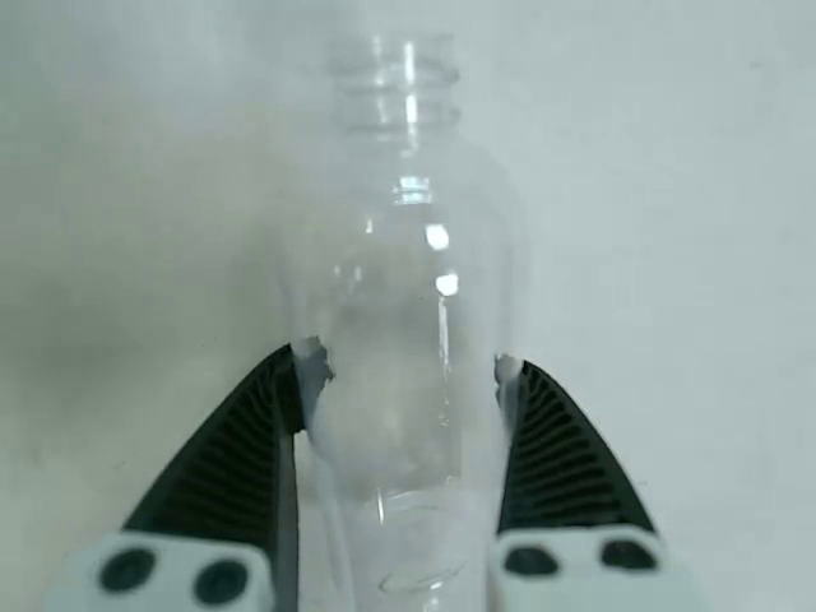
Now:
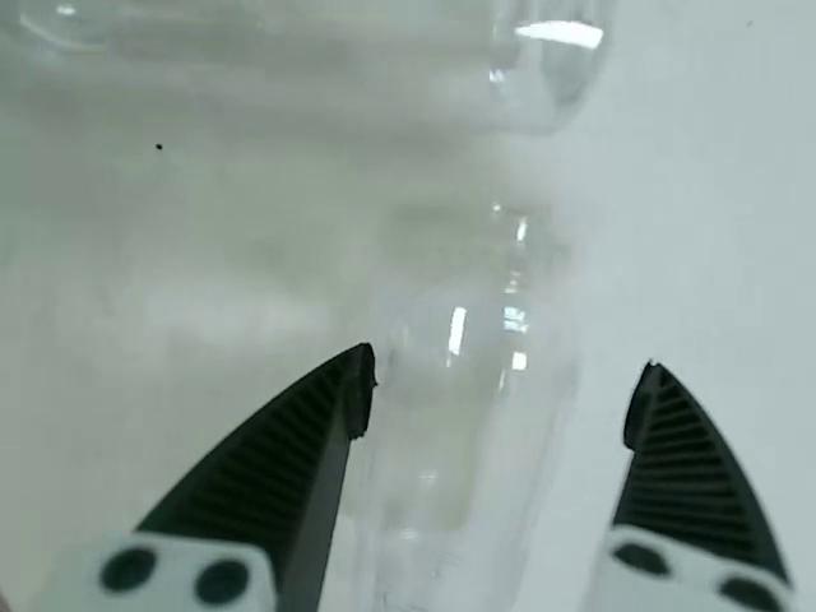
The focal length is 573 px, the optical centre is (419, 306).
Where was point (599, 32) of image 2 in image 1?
out of view
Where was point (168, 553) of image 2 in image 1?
on the gripper
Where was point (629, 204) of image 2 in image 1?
out of view
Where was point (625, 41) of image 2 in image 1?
out of view
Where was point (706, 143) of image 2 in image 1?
out of view
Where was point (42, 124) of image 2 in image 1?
out of view
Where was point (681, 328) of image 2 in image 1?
[491, 26]
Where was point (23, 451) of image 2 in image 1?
out of view
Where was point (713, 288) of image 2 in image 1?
out of view
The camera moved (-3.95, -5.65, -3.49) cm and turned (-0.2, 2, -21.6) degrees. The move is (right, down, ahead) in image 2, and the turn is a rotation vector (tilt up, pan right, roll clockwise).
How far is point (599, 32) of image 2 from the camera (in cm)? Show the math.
Match in image 1: out of view, so can't triangulate
Estimated depth: about 13.3 cm
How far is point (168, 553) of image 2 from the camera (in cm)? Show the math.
Match in image 1: it moves with the camera, so can't triangulate
Estimated depth: about 7.4 cm
